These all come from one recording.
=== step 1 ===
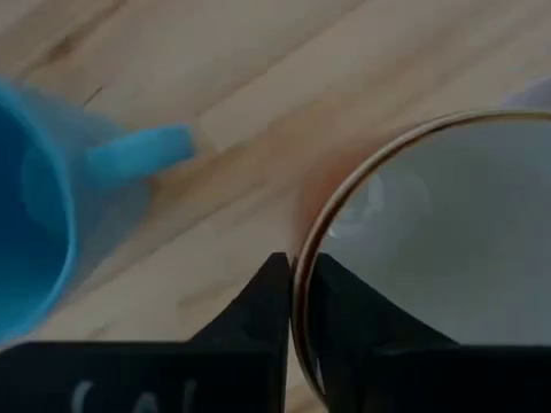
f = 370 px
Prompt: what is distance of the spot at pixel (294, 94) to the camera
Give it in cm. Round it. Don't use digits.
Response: Nineteen centimetres

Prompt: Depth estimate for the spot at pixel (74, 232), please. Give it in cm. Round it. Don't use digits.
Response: Eleven centimetres

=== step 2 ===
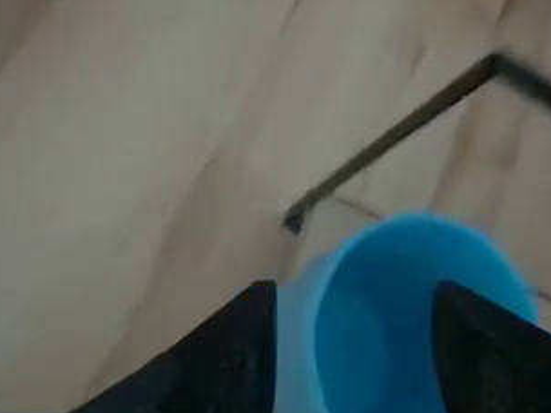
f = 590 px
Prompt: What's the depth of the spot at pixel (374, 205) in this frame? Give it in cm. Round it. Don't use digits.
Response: Thirty-six centimetres

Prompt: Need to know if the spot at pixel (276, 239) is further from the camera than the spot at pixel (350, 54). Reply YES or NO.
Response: NO

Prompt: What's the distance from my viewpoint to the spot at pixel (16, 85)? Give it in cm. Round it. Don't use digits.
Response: Thirty-one centimetres

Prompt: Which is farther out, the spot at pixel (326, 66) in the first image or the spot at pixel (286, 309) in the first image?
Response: The spot at pixel (326, 66) in the first image

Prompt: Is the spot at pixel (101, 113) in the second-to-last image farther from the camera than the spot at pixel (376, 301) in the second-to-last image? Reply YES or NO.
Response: YES

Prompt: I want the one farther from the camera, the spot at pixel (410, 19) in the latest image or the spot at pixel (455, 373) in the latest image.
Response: The spot at pixel (410, 19) in the latest image

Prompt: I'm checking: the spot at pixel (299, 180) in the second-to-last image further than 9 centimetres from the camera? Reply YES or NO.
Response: YES

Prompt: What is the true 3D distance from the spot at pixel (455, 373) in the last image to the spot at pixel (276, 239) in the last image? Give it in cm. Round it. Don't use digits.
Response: Twenty-four centimetres

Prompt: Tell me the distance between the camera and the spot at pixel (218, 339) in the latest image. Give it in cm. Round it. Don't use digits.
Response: Eight centimetres

